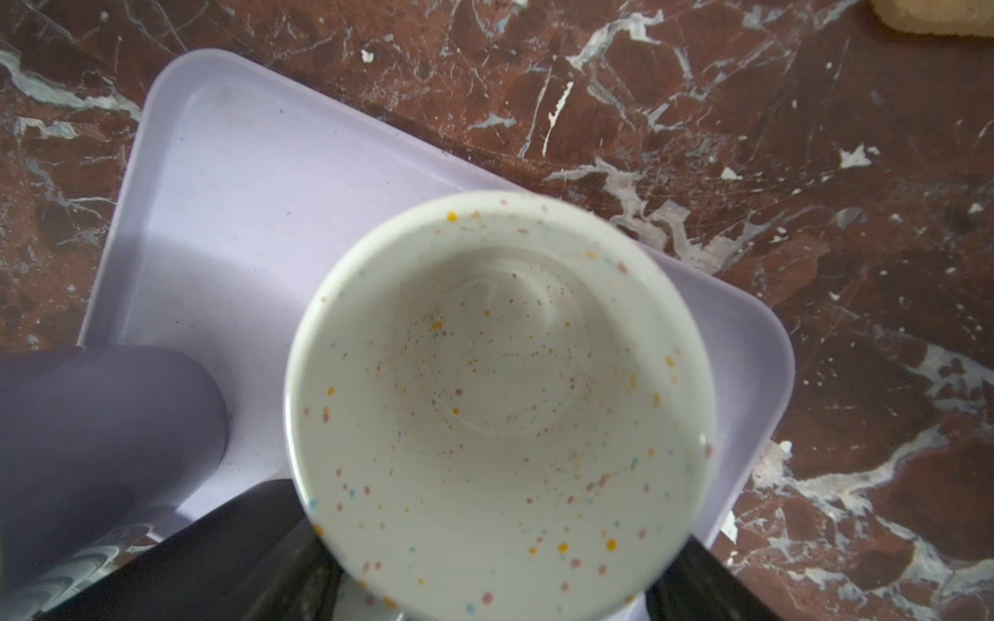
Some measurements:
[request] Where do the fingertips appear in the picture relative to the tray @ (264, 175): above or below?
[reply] In the picture, the fingertips are below the tray @ (264, 175).
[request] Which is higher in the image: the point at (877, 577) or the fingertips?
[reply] In the image, the fingertips appear higher than the point at (877, 577).
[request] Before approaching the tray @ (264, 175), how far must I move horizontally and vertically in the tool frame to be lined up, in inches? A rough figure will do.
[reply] You'd move 4 inches to the left and 3 inches up.
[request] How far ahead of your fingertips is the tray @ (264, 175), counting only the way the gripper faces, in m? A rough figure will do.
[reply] Looks like 0.12 meters.
